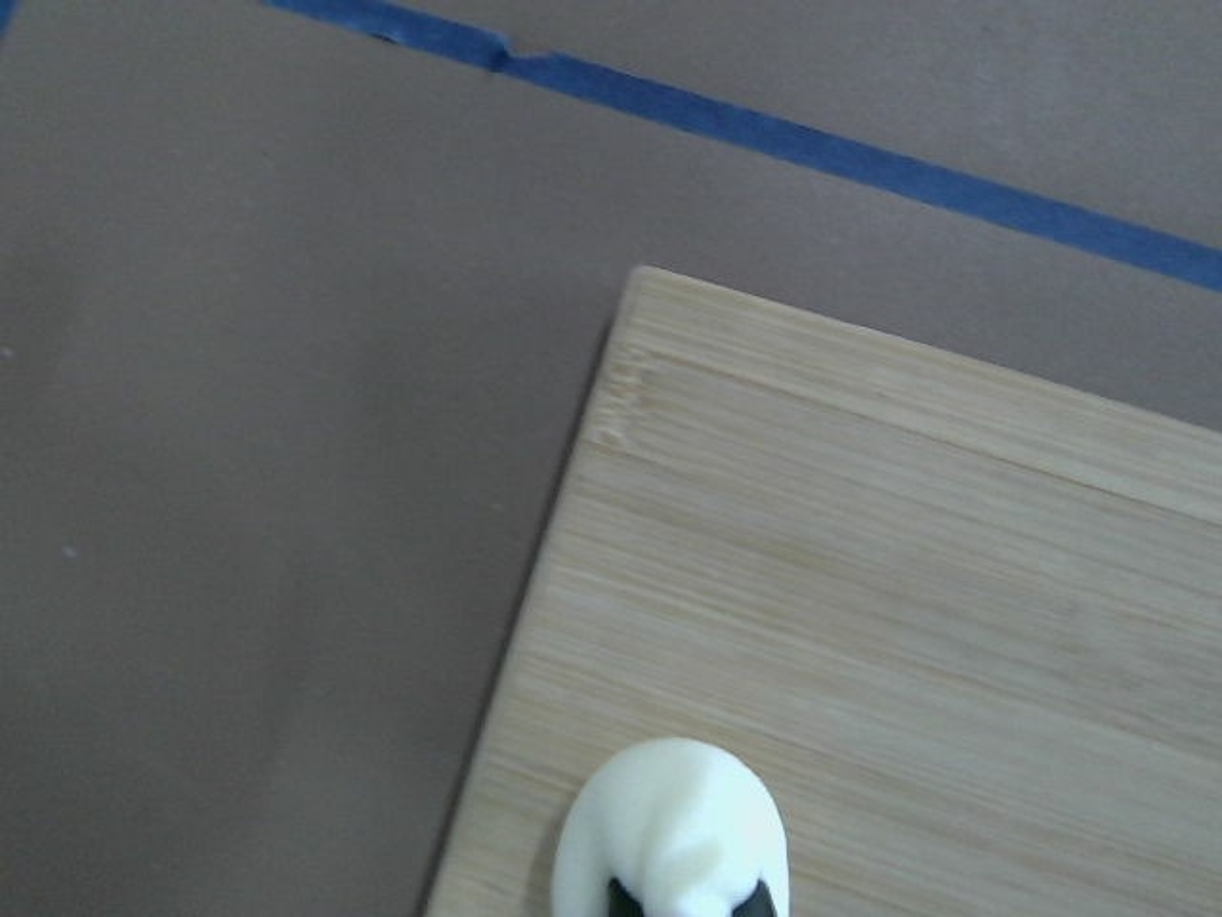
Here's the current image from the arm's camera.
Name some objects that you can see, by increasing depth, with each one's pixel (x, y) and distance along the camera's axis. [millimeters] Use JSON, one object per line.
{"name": "wooden cutting board", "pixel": [961, 619], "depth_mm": 179}
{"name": "blue tape", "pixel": [1180, 258], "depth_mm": 209}

